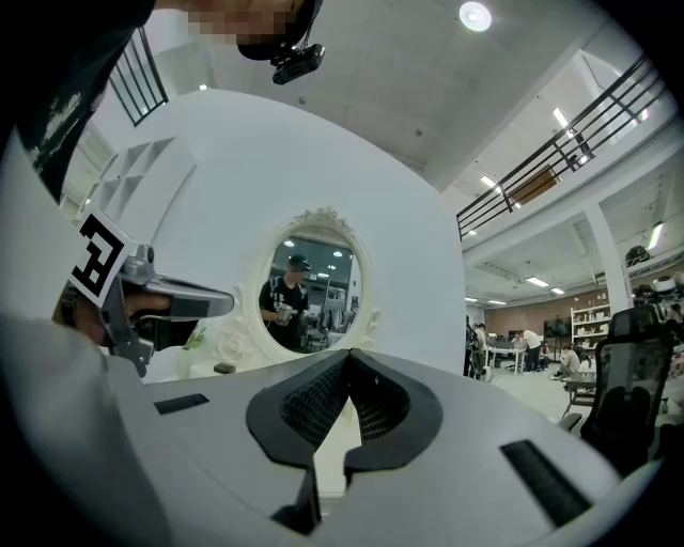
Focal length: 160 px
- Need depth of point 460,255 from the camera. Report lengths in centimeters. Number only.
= 94
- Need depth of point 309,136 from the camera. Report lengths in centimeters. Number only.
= 89
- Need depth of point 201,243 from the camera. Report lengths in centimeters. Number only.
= 56
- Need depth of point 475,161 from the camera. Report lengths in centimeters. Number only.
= 296
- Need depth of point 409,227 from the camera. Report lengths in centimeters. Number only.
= 86
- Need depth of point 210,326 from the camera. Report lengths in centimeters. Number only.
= 50
